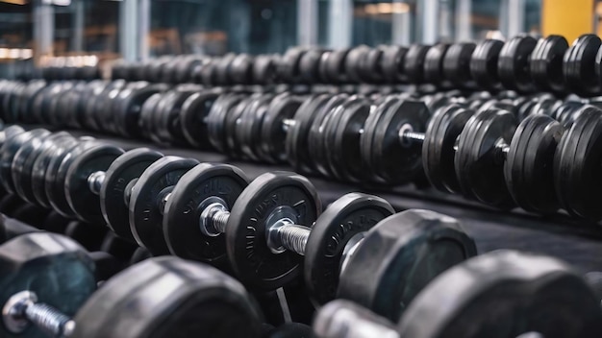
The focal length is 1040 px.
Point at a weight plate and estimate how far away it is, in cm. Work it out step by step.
Pixel: (255, 224)
Edges: (249, 285), (288, 172)
Size in pixels = √((288 - 249)² + (285 - 172)²) = 120 px
Real size ≈ 19.0 cm
Depth = focal length × real size / size in pixels = 1040 × 19.0 / 120 = 164.7 cm
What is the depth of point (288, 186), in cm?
167.2
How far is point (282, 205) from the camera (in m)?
1.676
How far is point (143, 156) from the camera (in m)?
1.964
